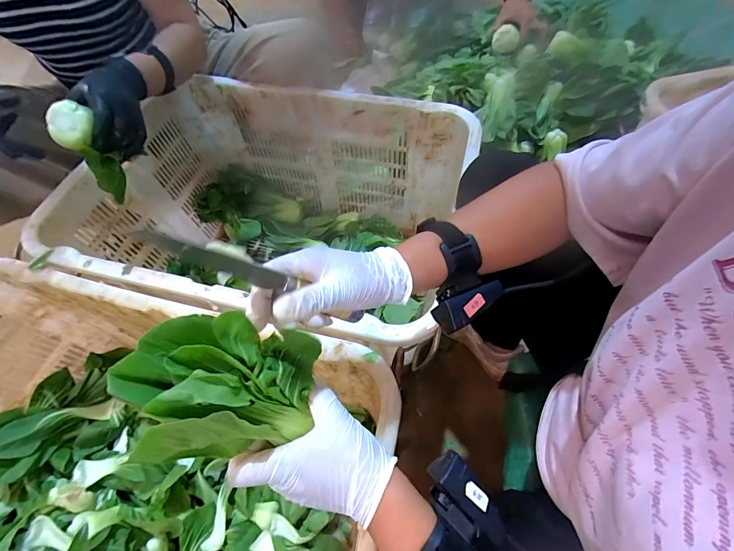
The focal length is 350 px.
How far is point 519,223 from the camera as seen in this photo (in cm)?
33.5

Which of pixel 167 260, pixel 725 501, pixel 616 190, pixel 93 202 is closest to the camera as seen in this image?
pixel 725 501

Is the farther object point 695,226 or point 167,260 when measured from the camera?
point 167,260

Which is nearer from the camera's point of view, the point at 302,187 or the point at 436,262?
the point at 436,262

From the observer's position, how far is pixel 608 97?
31.33 inches

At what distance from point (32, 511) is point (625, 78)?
4.695ft

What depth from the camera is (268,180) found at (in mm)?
913

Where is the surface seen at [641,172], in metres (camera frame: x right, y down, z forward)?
(0.206, -0.077, 0.261)

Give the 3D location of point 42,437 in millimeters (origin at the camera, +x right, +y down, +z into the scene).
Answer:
(-531, 265, 579)

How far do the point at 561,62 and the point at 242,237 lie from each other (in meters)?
0.860

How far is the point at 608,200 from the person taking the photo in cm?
28.6

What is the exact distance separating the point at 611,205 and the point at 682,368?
0.451 feet

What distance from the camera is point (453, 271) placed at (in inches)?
12.50

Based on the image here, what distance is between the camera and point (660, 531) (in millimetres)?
199

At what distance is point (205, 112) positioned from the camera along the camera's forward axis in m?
0.768

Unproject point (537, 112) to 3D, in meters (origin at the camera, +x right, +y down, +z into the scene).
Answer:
(0.402, -0.385, 0.823)

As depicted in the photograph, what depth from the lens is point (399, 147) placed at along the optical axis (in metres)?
0.728

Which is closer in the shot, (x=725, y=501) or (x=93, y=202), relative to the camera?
(x=725, y=501)

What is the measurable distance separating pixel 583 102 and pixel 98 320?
1120mm

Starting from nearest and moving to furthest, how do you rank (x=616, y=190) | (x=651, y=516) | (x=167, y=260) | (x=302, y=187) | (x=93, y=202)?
(x=651, y=516) < (x=616, y=190) < (x=93, y=202) < (x=167, y=260) < (x=302, y=187)

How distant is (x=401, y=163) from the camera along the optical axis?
2.505 ft

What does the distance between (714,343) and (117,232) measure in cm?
85.1

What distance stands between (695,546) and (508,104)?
0.832 meters
